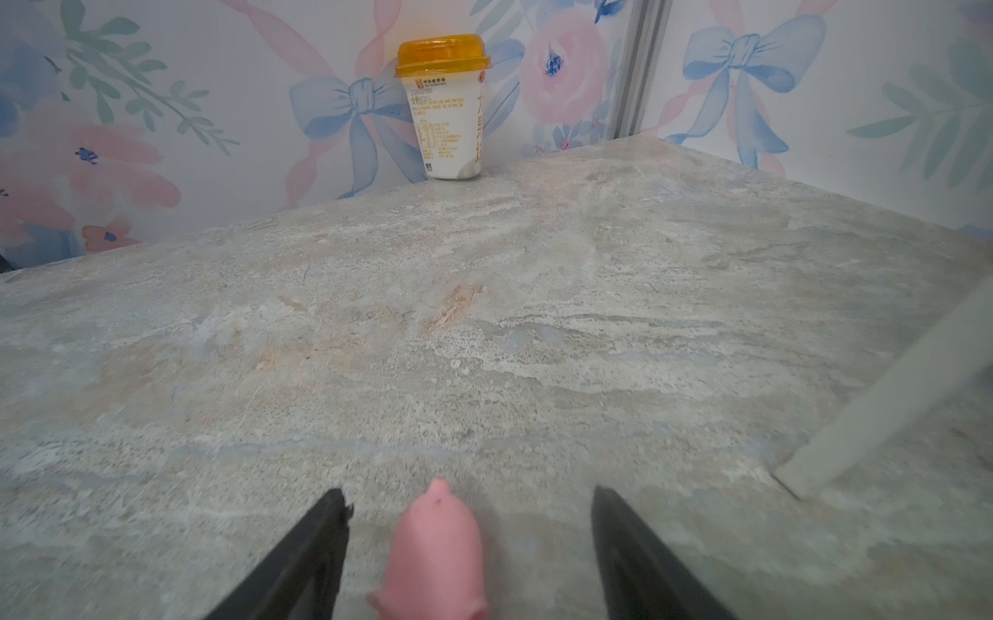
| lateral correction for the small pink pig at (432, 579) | left |
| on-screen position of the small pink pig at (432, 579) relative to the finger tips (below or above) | below |
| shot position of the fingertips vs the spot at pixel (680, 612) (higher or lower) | higher |
